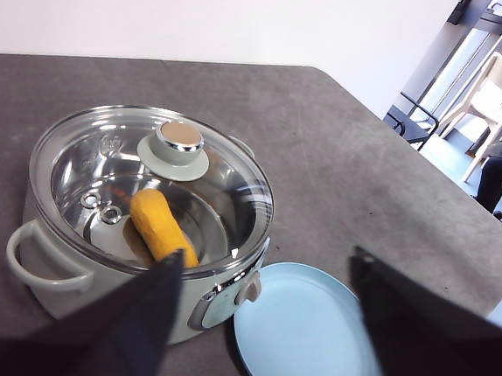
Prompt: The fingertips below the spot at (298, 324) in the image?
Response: no

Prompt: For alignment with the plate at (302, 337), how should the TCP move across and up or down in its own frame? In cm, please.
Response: 4.0 centimetres right; 27.4 centimetres down

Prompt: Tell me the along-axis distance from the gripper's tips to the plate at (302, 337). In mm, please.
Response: around 268 millimetres

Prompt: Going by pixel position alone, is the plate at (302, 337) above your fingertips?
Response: no

